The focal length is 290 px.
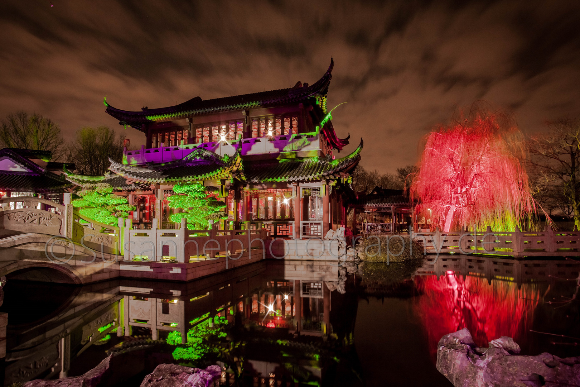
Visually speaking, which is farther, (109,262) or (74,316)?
(109,262)

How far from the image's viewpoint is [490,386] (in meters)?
2.69

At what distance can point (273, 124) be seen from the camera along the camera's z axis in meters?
16.0

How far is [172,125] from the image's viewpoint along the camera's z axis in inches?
683

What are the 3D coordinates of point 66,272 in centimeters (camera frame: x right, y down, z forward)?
(-600, 213, 790)

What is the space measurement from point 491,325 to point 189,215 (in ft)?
31.7

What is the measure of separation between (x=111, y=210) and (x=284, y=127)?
29.6ft

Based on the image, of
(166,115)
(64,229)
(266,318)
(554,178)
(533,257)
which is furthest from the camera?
(554,178)

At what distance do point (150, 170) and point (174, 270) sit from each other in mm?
7339

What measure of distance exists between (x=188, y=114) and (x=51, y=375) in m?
14.6

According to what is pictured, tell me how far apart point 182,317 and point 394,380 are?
3998 millimetres

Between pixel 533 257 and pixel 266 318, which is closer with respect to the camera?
pixel 266 318

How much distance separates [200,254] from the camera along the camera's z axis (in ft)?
31.7

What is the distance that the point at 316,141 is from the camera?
1478 centimetres

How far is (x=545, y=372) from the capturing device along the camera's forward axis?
2498 mm

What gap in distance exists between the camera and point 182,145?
645 inches

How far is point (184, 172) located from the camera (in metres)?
14.0

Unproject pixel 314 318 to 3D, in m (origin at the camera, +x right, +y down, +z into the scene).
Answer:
(0.47, 2.40, 5.69)

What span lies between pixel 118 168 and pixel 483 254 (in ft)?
61.0

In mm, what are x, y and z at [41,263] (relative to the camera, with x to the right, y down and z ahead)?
(-6370, 1805, 7555)

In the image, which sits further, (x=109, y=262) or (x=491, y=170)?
(x=491, y=170)

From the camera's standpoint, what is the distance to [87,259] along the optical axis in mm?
8438

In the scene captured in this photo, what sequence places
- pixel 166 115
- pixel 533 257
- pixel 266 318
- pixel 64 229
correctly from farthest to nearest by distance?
1. pixel 166 115
2. pixel 533 257
3. pixel 64 229
4. pixel 266 318
